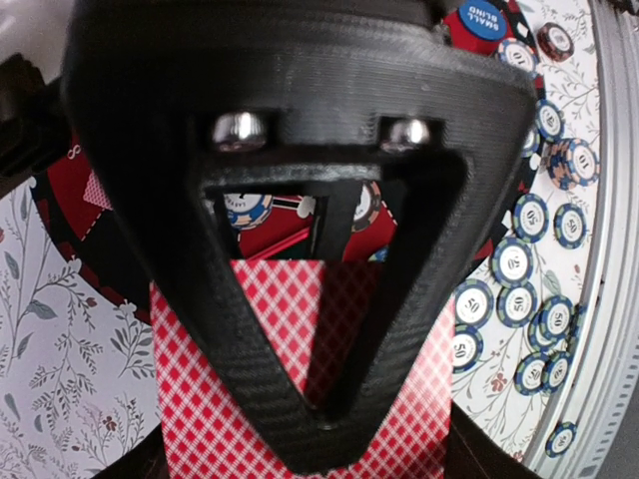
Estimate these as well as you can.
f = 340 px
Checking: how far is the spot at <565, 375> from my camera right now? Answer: 0.232 meters.
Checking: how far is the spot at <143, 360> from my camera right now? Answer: 0.225 meters.
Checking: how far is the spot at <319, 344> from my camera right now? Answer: 0.062 meters.
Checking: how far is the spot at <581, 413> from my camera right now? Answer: 0.233 meters.
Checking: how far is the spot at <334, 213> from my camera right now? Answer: 0.107 meters.
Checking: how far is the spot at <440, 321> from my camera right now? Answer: 0.067 meters.
